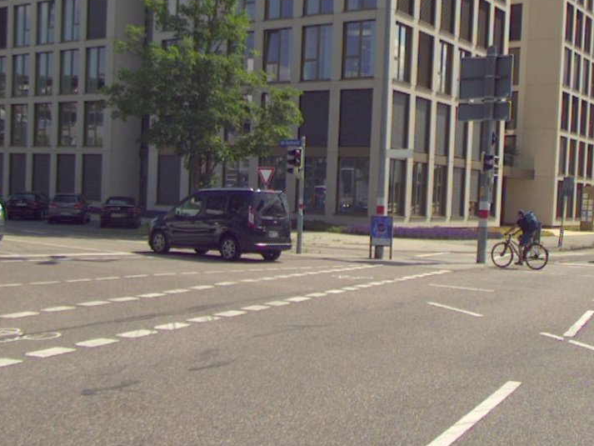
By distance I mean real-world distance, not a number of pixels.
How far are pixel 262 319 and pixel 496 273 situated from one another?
10586mm

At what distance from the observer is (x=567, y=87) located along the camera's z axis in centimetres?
6773

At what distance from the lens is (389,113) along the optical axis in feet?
142

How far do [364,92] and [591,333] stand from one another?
3472 centimetres

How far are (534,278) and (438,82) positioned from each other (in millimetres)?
31448

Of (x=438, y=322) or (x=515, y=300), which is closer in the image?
(x=438, y=322)

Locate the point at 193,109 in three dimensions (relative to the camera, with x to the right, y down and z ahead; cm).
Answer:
(-442, -464, 3527)

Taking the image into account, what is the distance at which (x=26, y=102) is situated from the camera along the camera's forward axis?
59.6 m

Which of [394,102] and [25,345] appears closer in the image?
[25,345]

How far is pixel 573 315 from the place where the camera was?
38.2 ft

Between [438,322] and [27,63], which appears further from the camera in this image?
[27,63]

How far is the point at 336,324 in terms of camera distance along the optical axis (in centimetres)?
1013

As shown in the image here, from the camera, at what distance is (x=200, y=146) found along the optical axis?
33.0m

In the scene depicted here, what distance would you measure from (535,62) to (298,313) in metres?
61.5

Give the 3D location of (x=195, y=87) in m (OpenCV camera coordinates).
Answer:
(-4.11, -5.22, 33.37)

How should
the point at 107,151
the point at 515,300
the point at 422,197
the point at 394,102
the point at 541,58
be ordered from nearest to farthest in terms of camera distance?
the point at 515,300 < the point at 394,102 < the point at 422,197 < the point at 107,151 < the point at 541,58

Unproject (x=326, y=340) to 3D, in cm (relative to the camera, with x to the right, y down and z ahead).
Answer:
(32, 123, 898)

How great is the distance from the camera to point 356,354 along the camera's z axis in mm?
8231

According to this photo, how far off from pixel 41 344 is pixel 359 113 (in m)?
36.9

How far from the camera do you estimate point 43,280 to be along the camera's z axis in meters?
14.3

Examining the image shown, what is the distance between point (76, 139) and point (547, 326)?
50127mm

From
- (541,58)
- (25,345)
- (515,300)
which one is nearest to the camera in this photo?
(25,345)

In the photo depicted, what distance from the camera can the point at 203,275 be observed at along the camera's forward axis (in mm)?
15888
